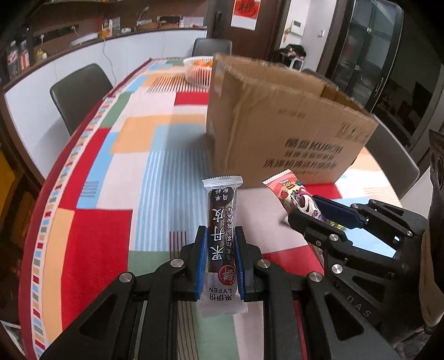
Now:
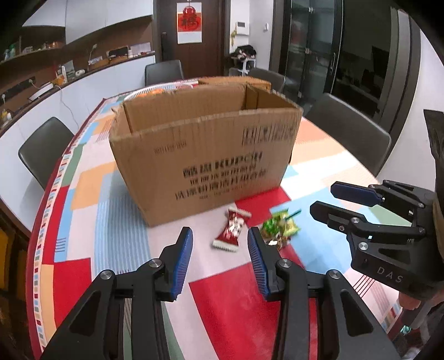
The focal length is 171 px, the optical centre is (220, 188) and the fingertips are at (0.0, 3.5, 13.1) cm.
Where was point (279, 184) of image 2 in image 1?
[335, 182]
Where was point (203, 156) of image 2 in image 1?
[308, 133]
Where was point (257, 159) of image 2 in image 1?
[336, 152]
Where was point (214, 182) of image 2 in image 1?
[301, 160]
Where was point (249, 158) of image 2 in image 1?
[333, 149]
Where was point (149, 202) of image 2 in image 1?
[239, 159]
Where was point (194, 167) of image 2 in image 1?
[297, 140]
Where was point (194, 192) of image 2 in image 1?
[281, 164]
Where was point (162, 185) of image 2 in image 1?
[263, 146]
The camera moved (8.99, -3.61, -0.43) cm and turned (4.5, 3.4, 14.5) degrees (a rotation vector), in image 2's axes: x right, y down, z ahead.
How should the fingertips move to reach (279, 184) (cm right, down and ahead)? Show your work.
Same point in image 1: (335, 182)
Lens distortion: too large to triangulate
Estimated depth: about 28.8 cm
Right of the camera: about 10.5 cm
Down from the camera: about -0.7 cm
Offset = (right, down, depth) - fingertips = (10.5, -0.7, 28.8) - (0.0, 3.5, 13.1) = (10.5, -4.2, 15.7) cm
Between the fingers? no
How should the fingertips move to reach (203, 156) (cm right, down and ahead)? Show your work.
Same point in image 1: (308, 133)
Lens distortion: too large to triangulate
Estimated depth: about 18.1 cm
Right of the camera = (x - centre x) * depth / focal length = (203 - 220) * 18.1 / 171 = -1.8 cm
Down from the camera = (y - centre y) * depth / focal length = (156 - 188) * 18.1 / 171 = -3.4 cm
Offset = (right, down, depth) - fingertips = (-1.8, -3.4, 18.1) - (0.0, 3.5, 13.1) = (-1.8, -6.9, 5.0) cm
Between the fingers? no
